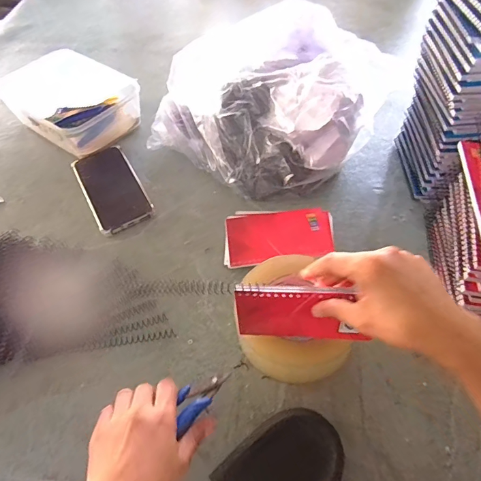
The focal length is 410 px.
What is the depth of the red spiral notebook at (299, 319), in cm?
37.5
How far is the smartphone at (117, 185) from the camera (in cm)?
61.8
